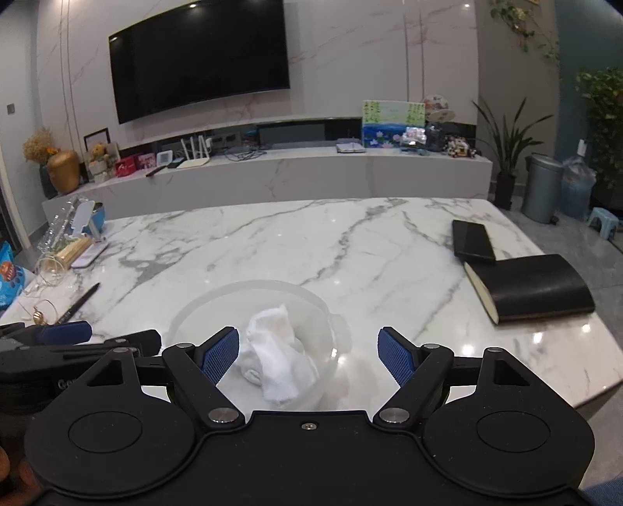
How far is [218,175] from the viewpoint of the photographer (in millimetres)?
1550

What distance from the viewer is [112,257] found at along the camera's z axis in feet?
1.727

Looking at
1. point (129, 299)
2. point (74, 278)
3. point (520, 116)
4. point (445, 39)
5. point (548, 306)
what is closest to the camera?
point (548, 306)

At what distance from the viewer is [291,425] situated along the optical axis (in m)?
0.055

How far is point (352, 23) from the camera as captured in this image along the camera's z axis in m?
1.230

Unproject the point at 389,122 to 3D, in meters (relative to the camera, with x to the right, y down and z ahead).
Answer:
(0.466, -0.826, 1.540)

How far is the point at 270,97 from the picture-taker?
4.970 feet

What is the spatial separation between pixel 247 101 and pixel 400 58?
95.3cm

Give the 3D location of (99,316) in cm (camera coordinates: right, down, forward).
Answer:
(-33.6, 8.6, 37.1)

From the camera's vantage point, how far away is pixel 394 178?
1.507 meters

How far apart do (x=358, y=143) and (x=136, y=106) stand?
1.464m

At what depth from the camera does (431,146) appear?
4.930 ft

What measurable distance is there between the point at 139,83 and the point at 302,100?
106.4cm

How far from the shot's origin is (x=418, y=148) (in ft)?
4.797

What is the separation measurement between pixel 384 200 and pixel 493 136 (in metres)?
1.500

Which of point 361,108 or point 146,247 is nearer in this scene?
point 146,247

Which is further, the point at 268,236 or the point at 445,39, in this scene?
the point at 445,39
